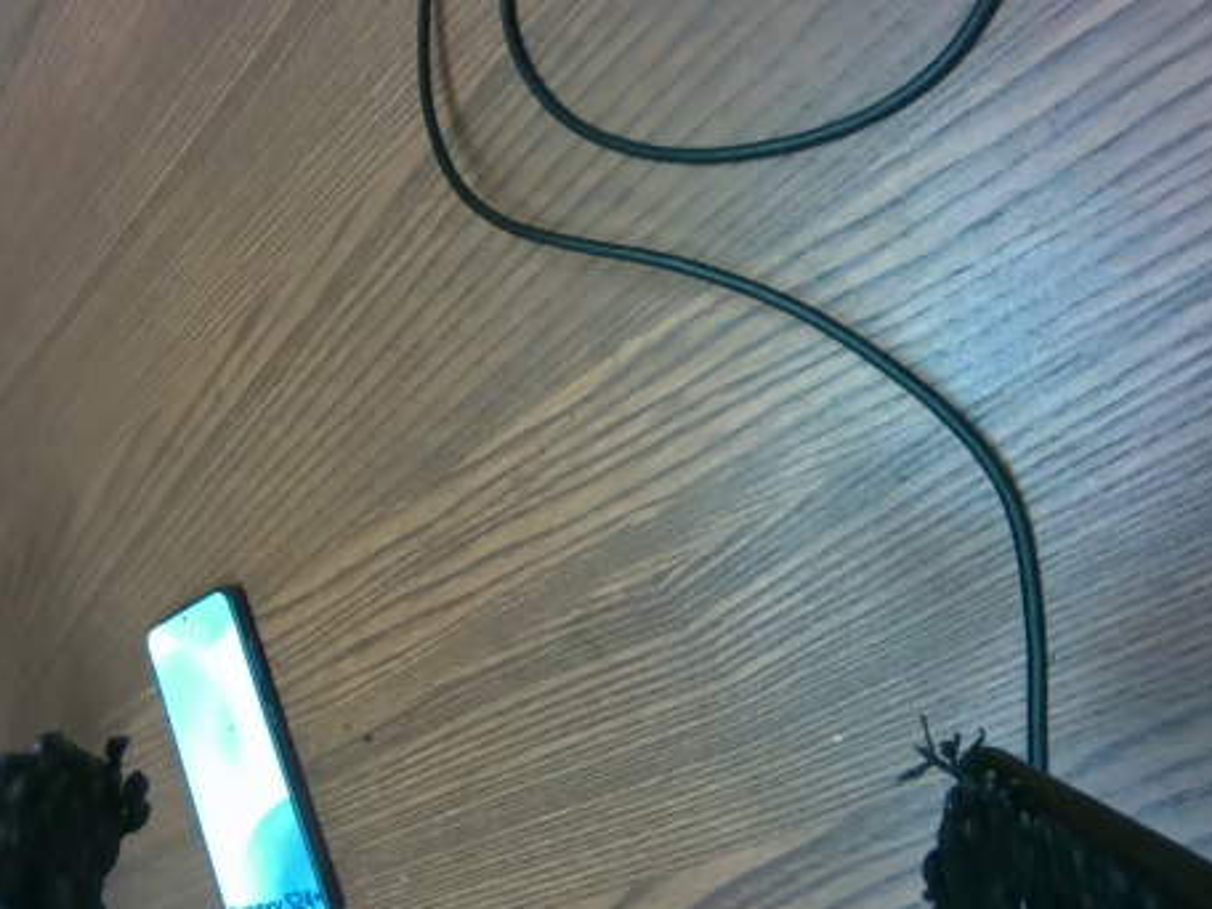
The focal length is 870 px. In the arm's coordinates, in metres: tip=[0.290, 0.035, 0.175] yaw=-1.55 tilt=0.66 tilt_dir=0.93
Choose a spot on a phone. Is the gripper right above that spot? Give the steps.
Phone: pixel (253, 806)
Where the gripper would land: (869, 572)
Offset right in the image ≈ -0.266 m
Offset up in the image ≈ -0.131 m
Image right, in the arm's axes = (cos(yaw), sin(yaw)) = (cos(-1.55), sin(-1.55)) = (0.021, -1.000)
Image up, in the arm's axes = (-sin(yaw), cos(yaw)) = (1.000, 0.021)
Move = offset right × image right + offset up × image up = -0.266 × (0.021, -1.000) + (-0.131) × (1.000, 0.021) = (-0.137, 0.263) m
New position = tip + move = (0.290, 0.035) + (-0.137, 0.263) = (0.153, 0.298) m
Distance to move = √((-0.137)² + 0.263²) = 0.297 m
Lined up (within 0.02 m)? 0.297 ≥ 0.02, so no
